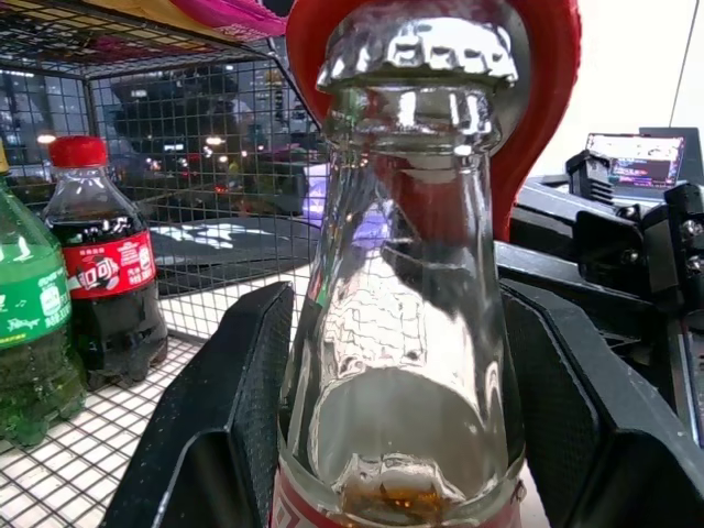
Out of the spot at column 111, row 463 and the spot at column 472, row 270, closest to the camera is the spot at column 472, row 270.
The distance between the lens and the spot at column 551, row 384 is 7.1 cm.
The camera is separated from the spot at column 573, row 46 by 7.5 cm.
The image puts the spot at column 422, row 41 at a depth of 6.9 cm.
